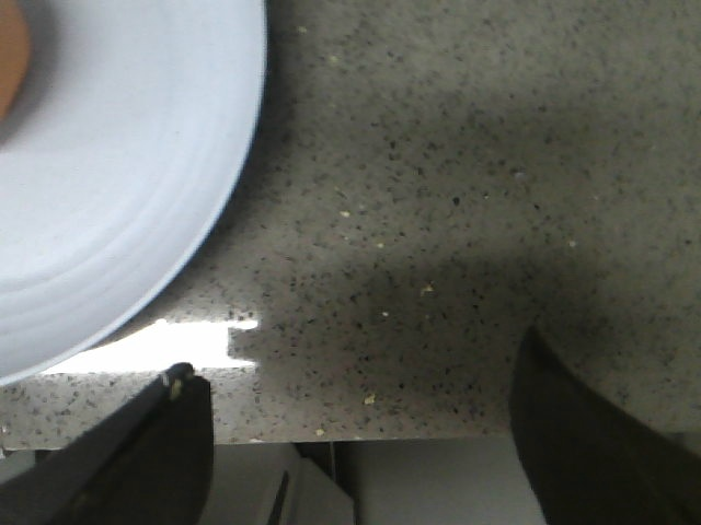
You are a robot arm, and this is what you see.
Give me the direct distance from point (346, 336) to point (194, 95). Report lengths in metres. 0.108 metres
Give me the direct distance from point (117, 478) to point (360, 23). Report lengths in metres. 0.184 metres
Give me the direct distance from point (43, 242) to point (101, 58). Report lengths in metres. 0.074 metres
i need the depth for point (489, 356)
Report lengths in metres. 0.207 metres
